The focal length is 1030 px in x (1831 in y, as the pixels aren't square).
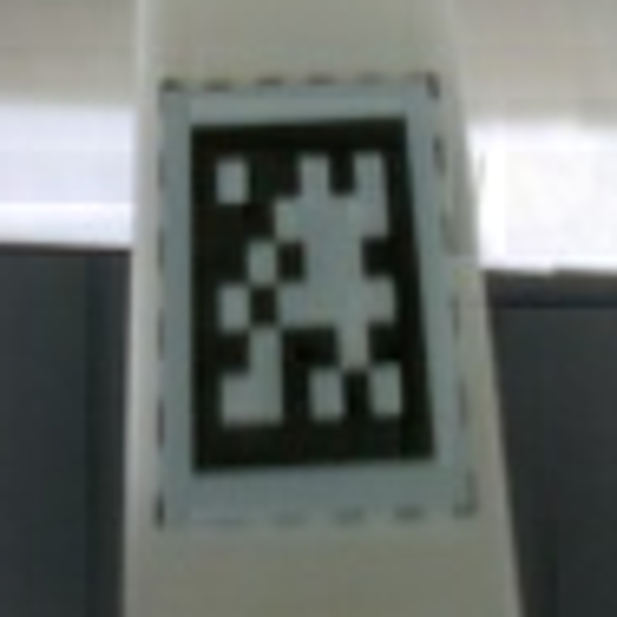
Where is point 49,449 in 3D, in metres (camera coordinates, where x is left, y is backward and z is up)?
(0.068, -0.268, -0.021)

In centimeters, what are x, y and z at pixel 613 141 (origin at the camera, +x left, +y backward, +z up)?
(-5.3, -18.3, 1.6)

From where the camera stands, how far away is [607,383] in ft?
0.839

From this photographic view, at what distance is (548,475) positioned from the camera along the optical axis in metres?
0.271

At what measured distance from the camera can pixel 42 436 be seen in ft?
0.871

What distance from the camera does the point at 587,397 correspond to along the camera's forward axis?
0.846 ft

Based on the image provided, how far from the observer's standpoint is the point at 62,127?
0.181 metres

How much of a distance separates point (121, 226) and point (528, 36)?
7.7cm

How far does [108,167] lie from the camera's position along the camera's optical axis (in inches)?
7.25

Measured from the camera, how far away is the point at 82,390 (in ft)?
0.847

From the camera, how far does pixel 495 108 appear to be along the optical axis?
183 mm

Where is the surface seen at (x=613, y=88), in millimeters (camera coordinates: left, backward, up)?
(-54, -186, 22)

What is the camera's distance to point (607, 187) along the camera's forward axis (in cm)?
18.7
